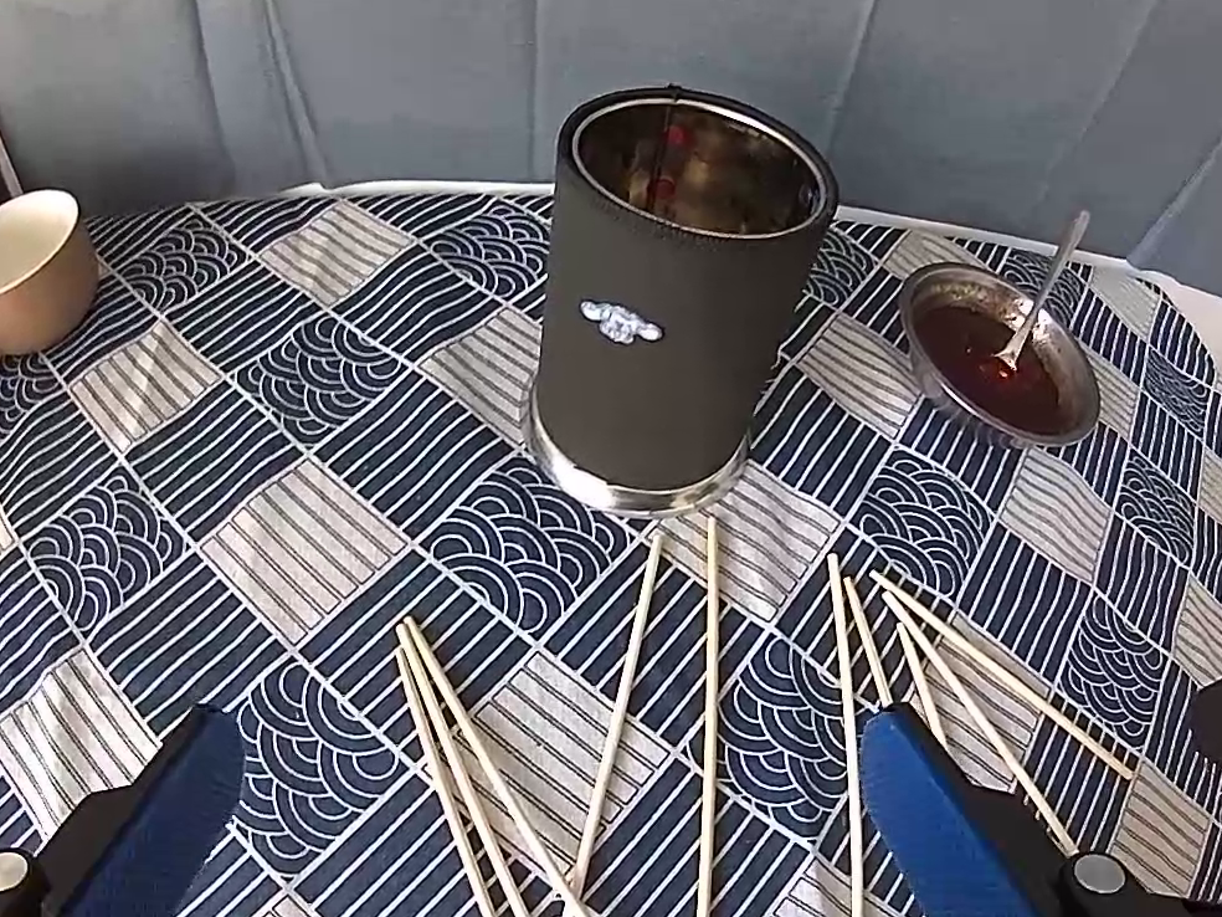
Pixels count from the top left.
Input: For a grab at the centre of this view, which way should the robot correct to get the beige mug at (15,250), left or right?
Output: left
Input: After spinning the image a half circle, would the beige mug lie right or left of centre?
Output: right
